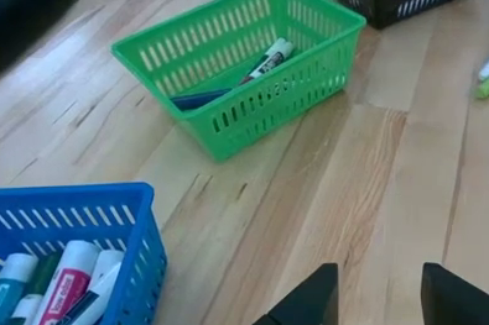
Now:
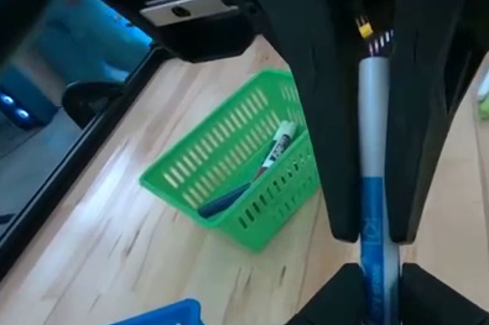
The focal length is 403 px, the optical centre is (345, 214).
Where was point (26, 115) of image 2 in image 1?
out of view
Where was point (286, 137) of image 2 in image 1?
[280, 55]
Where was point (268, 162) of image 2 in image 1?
[255, 73]
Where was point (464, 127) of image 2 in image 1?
[459, 99]
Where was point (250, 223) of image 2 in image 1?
[223, 128]
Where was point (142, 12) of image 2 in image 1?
moved
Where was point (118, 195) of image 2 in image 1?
[78, 62]
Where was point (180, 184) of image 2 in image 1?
[155, 68]
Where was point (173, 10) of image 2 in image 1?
moved
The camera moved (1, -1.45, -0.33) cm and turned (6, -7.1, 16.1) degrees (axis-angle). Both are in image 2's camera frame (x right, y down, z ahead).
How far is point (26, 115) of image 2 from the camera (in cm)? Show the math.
In image 1: out of view, so can't triangulate
Estimated depth ≈ 295.5 cm
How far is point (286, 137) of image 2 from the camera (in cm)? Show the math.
In image 1: (280, 55)
Lens distortion: small
With the camera's turn undone = (280, 55) rotated by (-6, 7.1, -16.1) degrees = (298, 120)
Parallax in y = 120 - 137 = -17 px
Pixels from centre = 120 - 214 = -94 px
Depth = (focal length × move down - pixels from centre × move ahead) / parallax = (403 × (-1.45) - (-94) × (-0.33)) / (-17) = (-584.35 - 31.02) / (-17) = -615.37 / (-17) = 36.2 cm
